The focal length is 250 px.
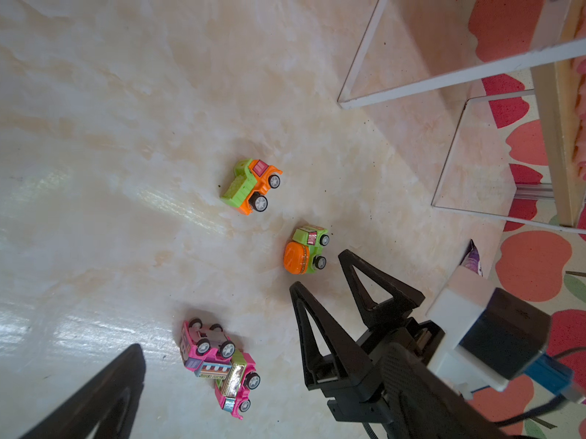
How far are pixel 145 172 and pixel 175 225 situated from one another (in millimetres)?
44

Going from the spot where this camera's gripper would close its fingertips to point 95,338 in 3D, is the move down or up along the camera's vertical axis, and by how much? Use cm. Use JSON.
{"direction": "down", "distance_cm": 3.1}

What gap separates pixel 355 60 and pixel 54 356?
372 millimetres

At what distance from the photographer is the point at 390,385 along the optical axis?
9.6 centimetres

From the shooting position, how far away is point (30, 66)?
0.123 metres

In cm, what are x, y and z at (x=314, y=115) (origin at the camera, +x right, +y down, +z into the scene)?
(2.1, -10.4, 26.4)

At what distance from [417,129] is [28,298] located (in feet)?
1.562

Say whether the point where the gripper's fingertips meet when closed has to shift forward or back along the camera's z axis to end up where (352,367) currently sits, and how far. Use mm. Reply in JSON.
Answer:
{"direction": "forward", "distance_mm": 83}

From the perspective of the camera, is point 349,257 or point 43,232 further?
point 349,257

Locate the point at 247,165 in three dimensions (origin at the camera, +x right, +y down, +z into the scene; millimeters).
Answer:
(-38, -41, 195)

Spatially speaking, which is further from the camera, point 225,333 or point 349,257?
point 349,257

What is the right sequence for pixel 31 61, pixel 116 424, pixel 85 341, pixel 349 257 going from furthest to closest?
pixel 349 257
pixel 85 341
pixel 31 61
pixel 116 424

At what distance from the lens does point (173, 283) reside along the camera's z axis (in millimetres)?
194

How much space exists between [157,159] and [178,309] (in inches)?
4.61

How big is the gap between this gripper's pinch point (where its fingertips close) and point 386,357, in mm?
47

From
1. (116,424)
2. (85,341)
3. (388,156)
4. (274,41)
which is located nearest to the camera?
(116,424)

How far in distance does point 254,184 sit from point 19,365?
19.1 centimetres

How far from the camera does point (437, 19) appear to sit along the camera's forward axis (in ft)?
1.276

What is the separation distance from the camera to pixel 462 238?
0.584 meters

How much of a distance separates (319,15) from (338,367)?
0.300 m

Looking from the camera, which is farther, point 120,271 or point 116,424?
point 120,271

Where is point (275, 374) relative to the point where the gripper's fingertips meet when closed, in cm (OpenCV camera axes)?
(-1.1, 11.8, 19.1)

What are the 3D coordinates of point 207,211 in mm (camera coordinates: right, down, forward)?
(-74, -7, 204)

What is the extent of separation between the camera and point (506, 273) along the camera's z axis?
2.563 ft

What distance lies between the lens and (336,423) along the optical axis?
37.9 cm

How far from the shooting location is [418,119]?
398 millimetres

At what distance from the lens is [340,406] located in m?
0.199
